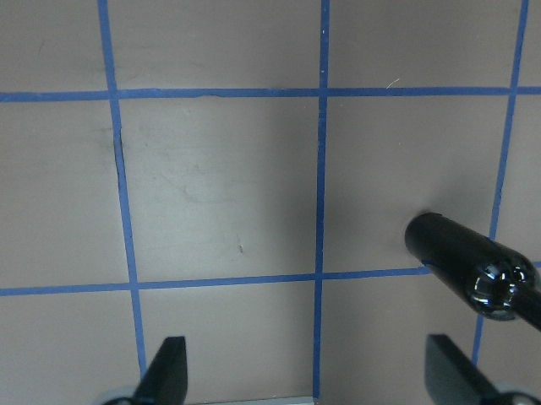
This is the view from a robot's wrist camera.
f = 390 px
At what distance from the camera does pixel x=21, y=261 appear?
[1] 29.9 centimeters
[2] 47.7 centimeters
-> 2
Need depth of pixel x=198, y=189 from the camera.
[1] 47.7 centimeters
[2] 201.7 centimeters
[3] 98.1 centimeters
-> 1
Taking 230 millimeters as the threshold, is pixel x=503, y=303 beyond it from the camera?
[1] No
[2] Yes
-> 2
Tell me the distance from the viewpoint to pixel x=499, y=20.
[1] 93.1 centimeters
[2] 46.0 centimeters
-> 2
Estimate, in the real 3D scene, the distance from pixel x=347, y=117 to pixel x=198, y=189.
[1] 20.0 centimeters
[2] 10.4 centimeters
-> 1
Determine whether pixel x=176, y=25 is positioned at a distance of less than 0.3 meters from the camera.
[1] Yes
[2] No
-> 2
